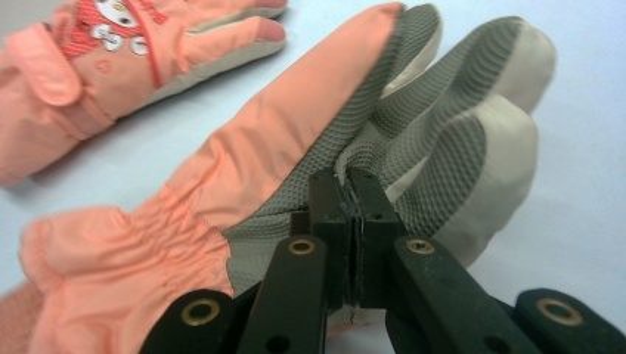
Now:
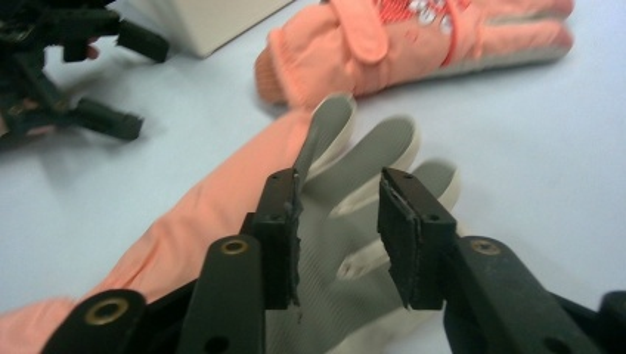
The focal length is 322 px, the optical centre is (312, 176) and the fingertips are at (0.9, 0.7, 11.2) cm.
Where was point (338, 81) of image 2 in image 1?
[40, 134]
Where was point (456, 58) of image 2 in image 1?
[165, 76]
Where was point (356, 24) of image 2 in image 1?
[36, 67]
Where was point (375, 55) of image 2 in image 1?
[68, 96]
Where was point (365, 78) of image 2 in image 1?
[74, 122]
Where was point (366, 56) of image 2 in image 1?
[57, 101]
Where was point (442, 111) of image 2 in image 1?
[181, 130]
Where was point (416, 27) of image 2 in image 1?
[106, 56]
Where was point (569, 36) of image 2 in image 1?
[272, 28]
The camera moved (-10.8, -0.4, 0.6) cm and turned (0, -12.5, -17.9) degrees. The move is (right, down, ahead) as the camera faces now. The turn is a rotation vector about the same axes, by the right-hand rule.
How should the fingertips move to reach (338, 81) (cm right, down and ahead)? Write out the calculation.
Same point in image 1: (40, 134)
Lens distortion: small
Corrected for the turn = (40, 134) rotated by (0, 12.5, 17.9) degrees = (163, 79)
Disparity in x = 163 − 338 = -175 px
Pixels from centre = 163 − 312 = -149 px
Depth = (focal length × move right − pixels from centre × move ahead) / disparity = (322 × (-10.8) − (-149) × 0.6) / (-175) = (-3477.6 − (-89.4)) / (-175) = -3388.2 / (-175) = 19.4 cm
Right of the camera = (x − centre x) × depth / focal length = (338 − 312) × 19.4 / 322 = 1.6 cm
Down from the camera = (y − centre y) × depth / focal length = (81 − 176) × 19.4 / 322 = -5.7 cm
Offset = (right, down, depth) − fingertips = (1.6, -5.7, 19.4) − (0.9, 0.7, 11.2) = (0.7, -6.4, 8.2) cm
Would the fingertips close on that exact spot? no
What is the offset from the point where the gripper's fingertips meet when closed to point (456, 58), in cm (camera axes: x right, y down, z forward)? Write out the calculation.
Same point in image 1: (165, 76)
Lens distortion: small
Corrected for the turn = (165, 76) rotated by (0, 12.5, 17.9) degrees = (277, 55)
Disparity in x = 277 − 456 = -179 px
Pixels from centre = 277 − 312 = -35 px
Depth = (focal length × move right − pixels from centre × move ahead) / disparity = (322 × (-10.8) − (-35) × 0.6) / (-179) = (-3477.6 − (-21)) / (-179) = -3456.6 / (-179) = 19.3 cm
Right of the camera = (x − centre x) × depth / focal length = (456 − 312) × 19.3 / 322 = 8.6 cm
Down from the camera = (y − centre y) × depth / focal length = (58 − 176) × 19.3 / 322 = -7.1 cm
Offset = (right, down, depth) − fingertips = (8.6, -7.1, 19.3) − (0.9, 0.7, 11.2) = (7.7, -7.8, 8.1) cm
Would the fingertips close on that exact spot? no
